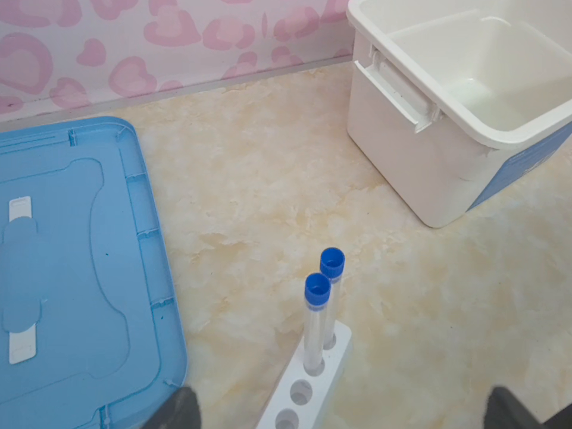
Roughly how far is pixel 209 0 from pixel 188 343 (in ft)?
1.30

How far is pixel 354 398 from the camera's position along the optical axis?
14.40 inches

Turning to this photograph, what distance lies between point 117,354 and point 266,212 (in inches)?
7.52

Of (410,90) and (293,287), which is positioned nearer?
(410,90)

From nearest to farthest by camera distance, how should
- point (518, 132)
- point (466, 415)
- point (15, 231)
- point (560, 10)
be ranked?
point (518, 132), point (466, 415), point (15, 231), point (560, 10)

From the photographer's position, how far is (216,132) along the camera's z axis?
20.99 inches

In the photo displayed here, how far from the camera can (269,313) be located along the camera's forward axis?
40.5 centimetres

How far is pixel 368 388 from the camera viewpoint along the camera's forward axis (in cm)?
37.0

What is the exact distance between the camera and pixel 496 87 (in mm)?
598

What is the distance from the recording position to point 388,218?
0.47 m

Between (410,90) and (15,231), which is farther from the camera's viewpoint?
(15,231)

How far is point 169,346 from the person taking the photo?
38.4cm

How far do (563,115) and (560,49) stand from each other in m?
0.24

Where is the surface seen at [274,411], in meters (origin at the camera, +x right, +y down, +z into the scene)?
(-0.006, 0.135, 0.313)

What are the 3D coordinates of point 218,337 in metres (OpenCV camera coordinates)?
(-0.059, 0.105, 0.392)

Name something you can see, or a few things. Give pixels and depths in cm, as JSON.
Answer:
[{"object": "big white bin", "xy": [405, 73], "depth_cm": 35.8}]

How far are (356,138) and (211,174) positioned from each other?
0.624 feet

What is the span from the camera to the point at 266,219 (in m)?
0.46
